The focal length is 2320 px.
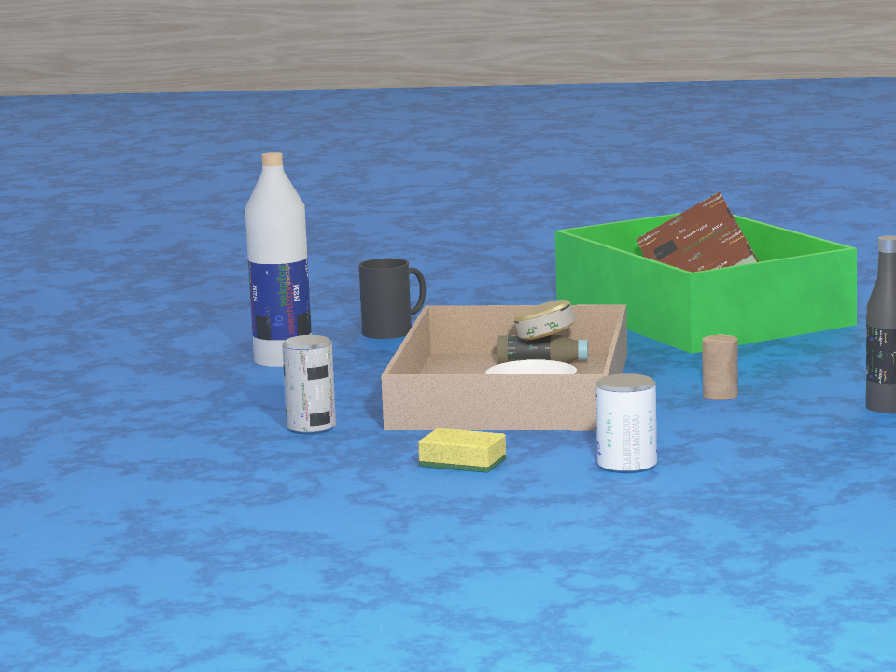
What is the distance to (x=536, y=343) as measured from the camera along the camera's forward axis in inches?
132.22

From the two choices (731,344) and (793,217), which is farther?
(793,217)

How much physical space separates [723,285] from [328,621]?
120.4 centimetres

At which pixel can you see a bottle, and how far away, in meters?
[541,349], 3.355 meters

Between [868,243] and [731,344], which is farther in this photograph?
[868,243]

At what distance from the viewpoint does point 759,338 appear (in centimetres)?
347.4

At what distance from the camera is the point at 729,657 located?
2274 millimetres

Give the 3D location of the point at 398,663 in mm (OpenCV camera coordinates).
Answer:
(-49, 323, 2292)

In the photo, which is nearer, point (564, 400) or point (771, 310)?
point (564, 400)

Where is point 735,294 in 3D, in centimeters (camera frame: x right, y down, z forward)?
(42.5, -6.2, 343.8)

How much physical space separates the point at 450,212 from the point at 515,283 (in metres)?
0.662

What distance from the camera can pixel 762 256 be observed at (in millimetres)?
3742

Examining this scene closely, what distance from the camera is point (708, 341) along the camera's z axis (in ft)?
10.381

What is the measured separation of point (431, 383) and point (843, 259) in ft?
2.581

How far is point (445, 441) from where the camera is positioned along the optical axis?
2.913m

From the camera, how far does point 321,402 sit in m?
3.075

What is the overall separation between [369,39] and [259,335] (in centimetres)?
297.2

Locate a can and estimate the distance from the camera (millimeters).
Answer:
(309,384), 3064 millimeters

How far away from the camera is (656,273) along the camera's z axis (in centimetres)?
347.8
